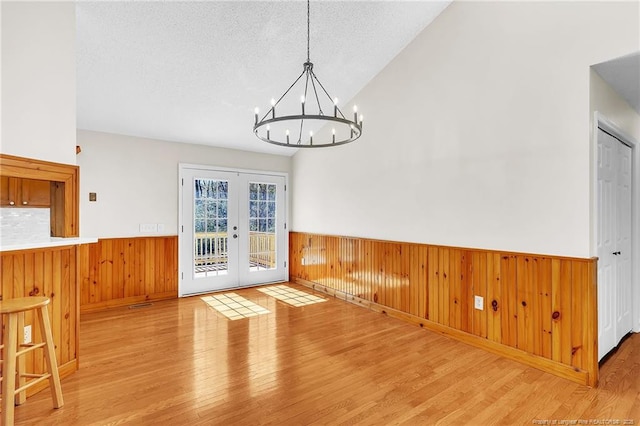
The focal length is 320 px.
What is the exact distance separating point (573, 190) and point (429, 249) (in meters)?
1.41

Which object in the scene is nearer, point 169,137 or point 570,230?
point 570,230

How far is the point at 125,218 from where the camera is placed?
4.50 m

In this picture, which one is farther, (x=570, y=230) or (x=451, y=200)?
(x=451, y=200)

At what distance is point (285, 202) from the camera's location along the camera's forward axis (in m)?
5.97

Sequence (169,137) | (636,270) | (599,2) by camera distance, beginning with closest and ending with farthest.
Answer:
1. (599,2)
2. (636,270)
3. (169,137)

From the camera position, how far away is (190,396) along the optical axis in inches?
86.1

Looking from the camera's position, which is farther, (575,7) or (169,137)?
(169,137)

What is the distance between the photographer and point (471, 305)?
312cm

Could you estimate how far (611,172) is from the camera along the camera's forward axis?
2.82 metres

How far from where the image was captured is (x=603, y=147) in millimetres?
2664

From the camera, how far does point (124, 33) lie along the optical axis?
9.28 ft

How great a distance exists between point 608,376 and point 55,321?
4.28m

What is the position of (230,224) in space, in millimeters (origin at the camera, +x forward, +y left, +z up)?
(5273, 1495, -192)

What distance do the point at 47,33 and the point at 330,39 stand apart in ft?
7.92

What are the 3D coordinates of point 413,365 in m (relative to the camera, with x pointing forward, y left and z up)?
(2.66, -0.79, -1.28)

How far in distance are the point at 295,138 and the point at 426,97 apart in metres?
2.36

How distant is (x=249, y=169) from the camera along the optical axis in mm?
5520

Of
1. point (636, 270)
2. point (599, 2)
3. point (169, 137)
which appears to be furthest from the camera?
point (169, 137)

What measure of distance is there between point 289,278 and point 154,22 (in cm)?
446

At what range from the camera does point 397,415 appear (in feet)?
6.52

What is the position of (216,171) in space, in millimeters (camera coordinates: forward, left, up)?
(5207, 1707, 684)

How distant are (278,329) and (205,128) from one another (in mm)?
3020
